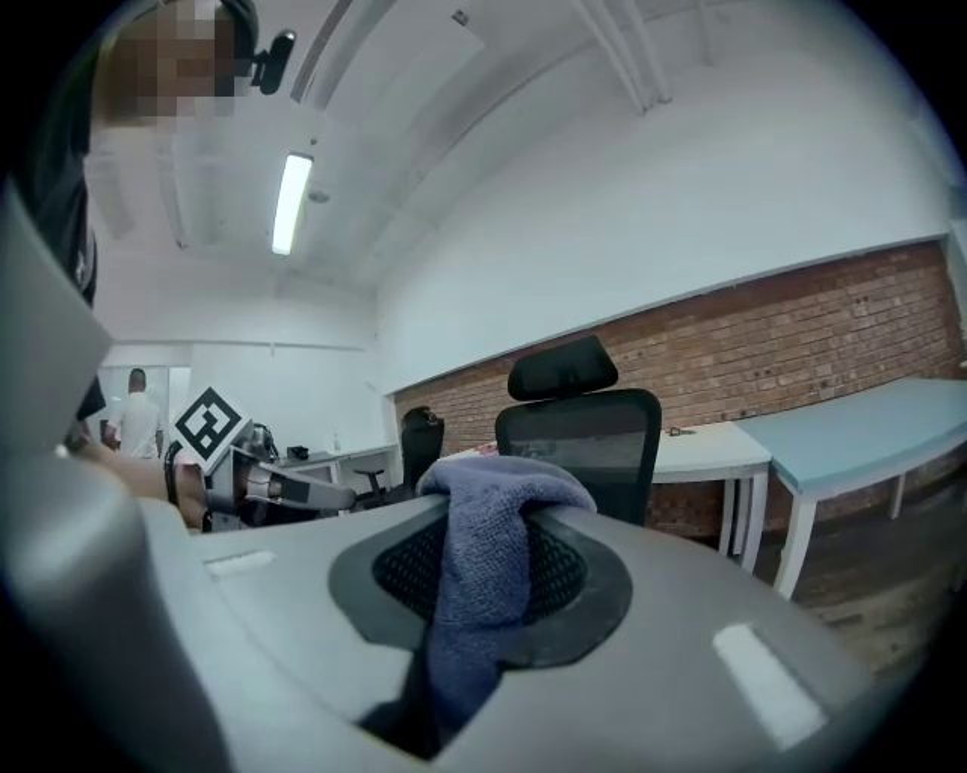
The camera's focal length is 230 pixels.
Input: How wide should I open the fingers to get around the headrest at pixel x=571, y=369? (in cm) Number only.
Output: 15.2
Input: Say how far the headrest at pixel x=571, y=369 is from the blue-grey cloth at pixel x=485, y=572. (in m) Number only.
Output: 0.611
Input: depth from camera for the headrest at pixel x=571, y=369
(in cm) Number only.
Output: 62.9
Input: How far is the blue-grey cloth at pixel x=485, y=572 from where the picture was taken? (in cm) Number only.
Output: 8.2
